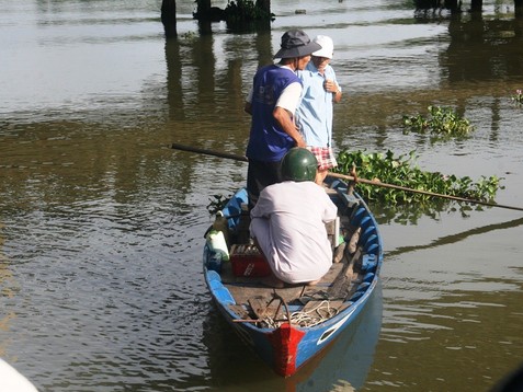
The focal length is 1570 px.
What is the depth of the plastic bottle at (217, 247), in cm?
1205.7
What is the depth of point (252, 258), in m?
11.371
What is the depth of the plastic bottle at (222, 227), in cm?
1275.4
